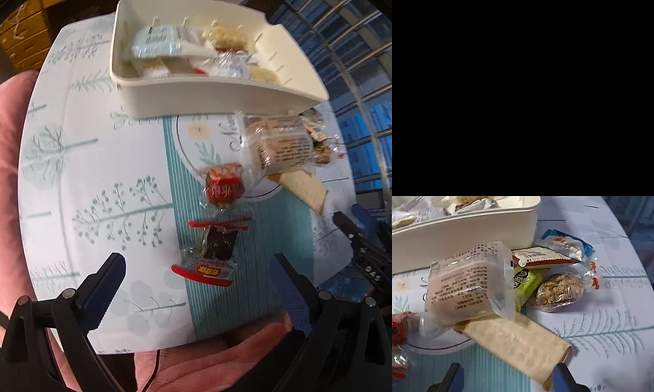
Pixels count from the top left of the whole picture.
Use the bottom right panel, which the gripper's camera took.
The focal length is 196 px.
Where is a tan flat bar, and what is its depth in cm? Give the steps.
Position in the image: (517, 345)
Endpoints: (501, 359), (529, 319)
Size in the image = sqrt((529 - 501)**2 + (359 - 319)**2) = 49 px
Actual size ~ 5.3 cm
Distance = focal length * actual size / size in the image = 196 * 5.3 / 49 = 21.2 cm
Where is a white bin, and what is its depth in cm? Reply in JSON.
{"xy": [444, 243], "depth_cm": 23.2}
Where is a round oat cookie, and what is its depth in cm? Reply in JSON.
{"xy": [559, 290], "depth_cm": 21.0}
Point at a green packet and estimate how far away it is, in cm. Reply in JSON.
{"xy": [525, 282], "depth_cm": 22.3}
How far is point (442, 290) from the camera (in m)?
0.20
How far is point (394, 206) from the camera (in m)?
0.35
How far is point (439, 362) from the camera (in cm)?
21.4
